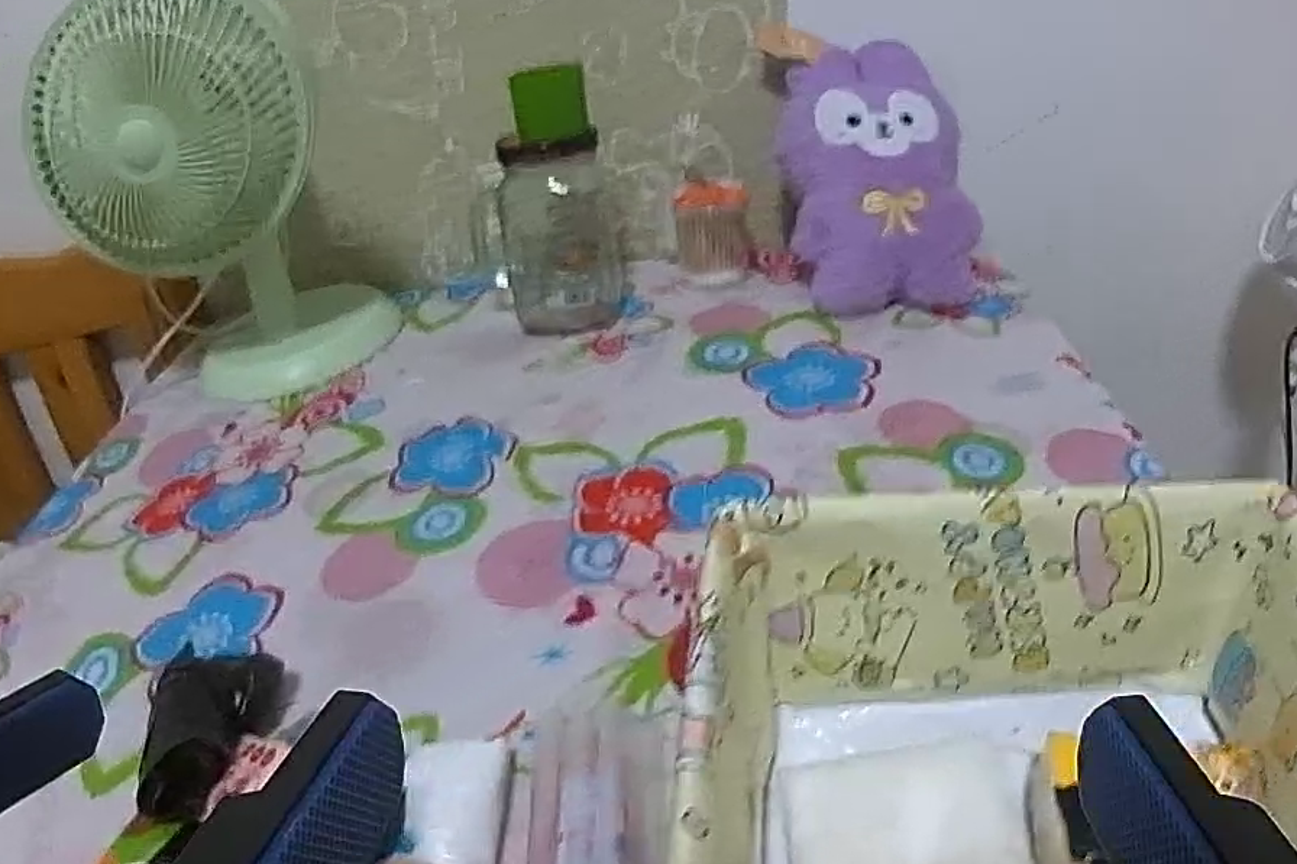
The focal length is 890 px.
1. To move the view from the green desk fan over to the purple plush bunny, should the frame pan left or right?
Right.
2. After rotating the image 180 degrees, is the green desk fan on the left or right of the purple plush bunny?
Right.
